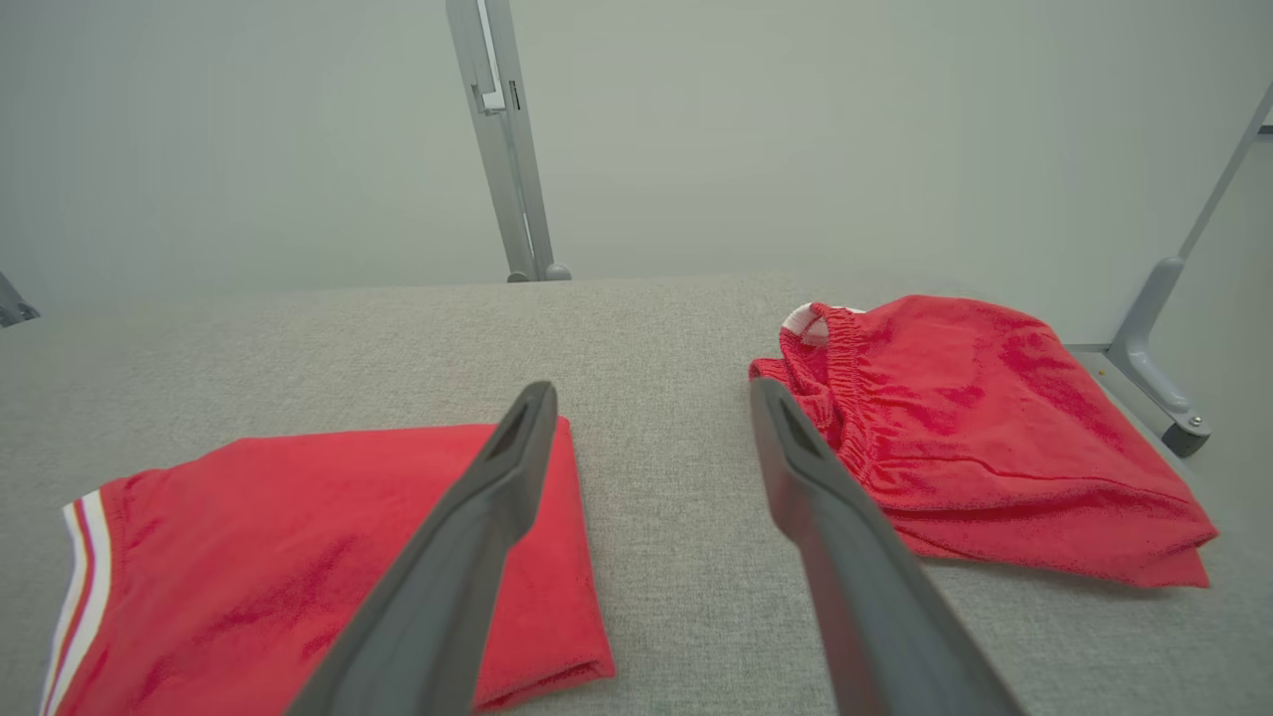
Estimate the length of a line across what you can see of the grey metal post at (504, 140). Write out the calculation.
Actual size ≈ 7.1 cm
Edge pixels: (479, 146), (530, 134)
Apparent size = √((530 - 479)² + (146 - 134)²) = 52 px
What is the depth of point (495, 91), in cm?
60.4
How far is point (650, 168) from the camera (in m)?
0.651
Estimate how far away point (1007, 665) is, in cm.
18.1
